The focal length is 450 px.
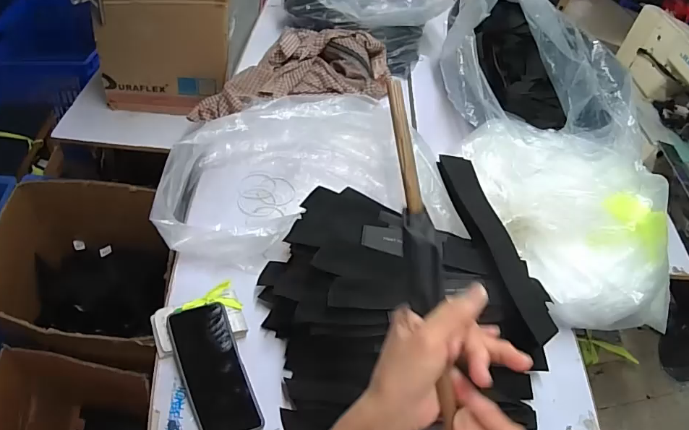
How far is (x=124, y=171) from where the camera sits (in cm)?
100.0

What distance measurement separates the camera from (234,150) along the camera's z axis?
73.8cm

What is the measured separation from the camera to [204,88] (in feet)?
2.81

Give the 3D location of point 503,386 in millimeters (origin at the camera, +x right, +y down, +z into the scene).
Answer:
(205, 231, 531)

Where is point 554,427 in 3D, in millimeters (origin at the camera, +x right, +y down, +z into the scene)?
(276, 297, 508)

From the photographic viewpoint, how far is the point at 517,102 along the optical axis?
2.492 ft

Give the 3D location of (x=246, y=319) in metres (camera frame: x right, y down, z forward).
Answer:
(-0.129, 0.134, 0.556)

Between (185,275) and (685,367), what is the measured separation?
1.72 m

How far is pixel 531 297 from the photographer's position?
52.9 cm

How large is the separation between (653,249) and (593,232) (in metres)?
0.13

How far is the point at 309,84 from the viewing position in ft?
2.80

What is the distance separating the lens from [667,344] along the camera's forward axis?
130.9cm

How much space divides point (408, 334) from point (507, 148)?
1.441 feet

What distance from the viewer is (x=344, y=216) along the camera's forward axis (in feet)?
1.87

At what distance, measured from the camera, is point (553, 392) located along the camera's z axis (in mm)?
543

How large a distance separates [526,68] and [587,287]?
55.3cm
